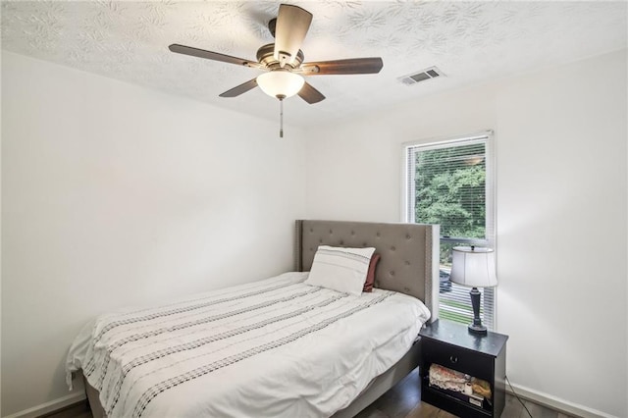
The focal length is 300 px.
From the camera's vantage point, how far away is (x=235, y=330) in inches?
72.8

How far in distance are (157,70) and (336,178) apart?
2035mm

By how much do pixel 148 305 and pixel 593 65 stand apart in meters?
3.60

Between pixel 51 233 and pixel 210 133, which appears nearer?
pixel 51 233

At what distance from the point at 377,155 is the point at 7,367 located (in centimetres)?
334

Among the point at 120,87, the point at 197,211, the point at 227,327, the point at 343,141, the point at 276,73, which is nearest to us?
the point at 276,73

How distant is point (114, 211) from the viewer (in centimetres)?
236

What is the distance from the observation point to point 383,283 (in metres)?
2.81

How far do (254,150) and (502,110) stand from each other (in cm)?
235

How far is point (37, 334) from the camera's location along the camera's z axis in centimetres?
207

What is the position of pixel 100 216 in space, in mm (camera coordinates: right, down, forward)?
(-1629, 56, 2303)

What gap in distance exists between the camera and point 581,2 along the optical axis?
4.89 feet

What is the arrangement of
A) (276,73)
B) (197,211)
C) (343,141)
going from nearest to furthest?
(276,73), (197,211), (343,141)

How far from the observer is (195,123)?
111 inches

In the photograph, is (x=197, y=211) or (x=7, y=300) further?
(x=197, y=211)

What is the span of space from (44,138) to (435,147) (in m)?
3.08

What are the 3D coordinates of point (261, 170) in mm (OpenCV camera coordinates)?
(-588, -434, 3377)

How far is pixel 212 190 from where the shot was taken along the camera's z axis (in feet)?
9.68

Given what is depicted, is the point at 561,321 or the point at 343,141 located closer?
the point at 561,321

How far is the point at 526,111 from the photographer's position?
7.54 feet

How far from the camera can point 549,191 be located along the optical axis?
2186 mm

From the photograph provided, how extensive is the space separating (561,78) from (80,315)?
3.89 metres

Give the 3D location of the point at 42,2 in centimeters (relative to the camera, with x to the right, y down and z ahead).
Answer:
(-134, -102, 149)
